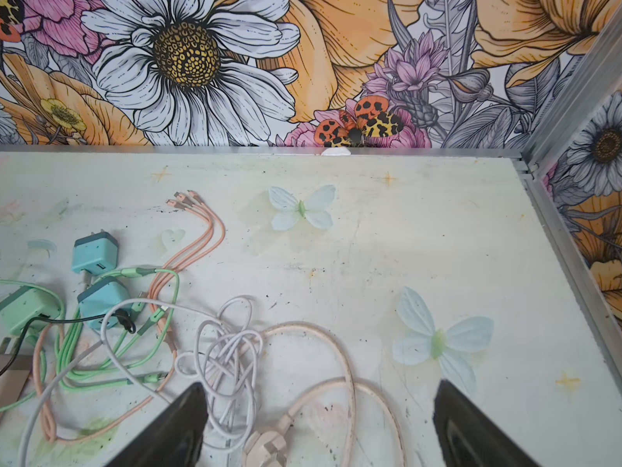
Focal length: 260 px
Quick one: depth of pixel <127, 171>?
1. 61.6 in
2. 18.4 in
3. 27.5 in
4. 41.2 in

2

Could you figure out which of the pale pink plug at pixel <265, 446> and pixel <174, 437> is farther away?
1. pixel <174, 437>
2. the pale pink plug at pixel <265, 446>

2

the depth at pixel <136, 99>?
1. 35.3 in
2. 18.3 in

2

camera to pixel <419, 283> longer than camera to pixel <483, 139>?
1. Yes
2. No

2

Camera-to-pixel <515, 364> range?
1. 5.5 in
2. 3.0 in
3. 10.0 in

3

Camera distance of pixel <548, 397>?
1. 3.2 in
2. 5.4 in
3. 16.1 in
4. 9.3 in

4

